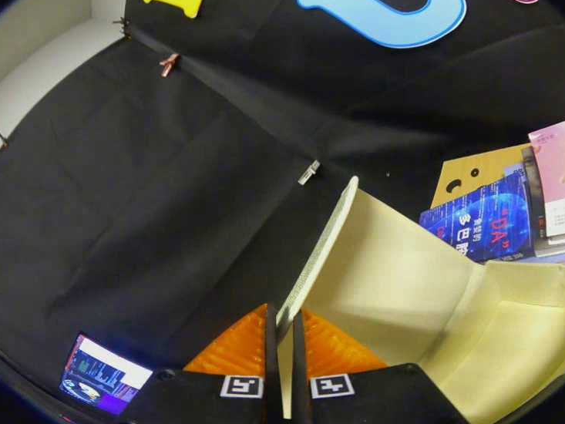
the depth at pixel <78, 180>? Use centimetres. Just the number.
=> 63.3
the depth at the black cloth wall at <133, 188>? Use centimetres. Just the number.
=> 69.2
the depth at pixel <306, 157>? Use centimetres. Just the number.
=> 88.3
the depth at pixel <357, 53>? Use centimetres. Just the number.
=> 48.5
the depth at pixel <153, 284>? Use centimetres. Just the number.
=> 65.9
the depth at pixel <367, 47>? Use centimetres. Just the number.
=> 45.2
